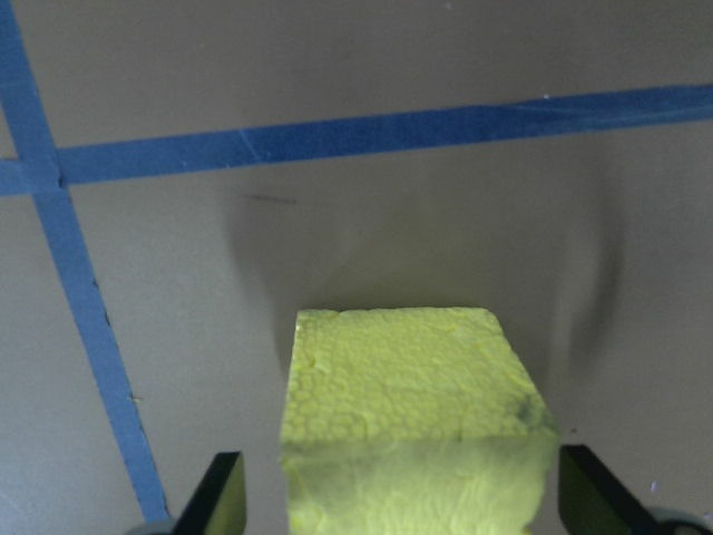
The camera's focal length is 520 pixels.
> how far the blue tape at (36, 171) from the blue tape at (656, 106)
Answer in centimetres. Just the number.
16.7
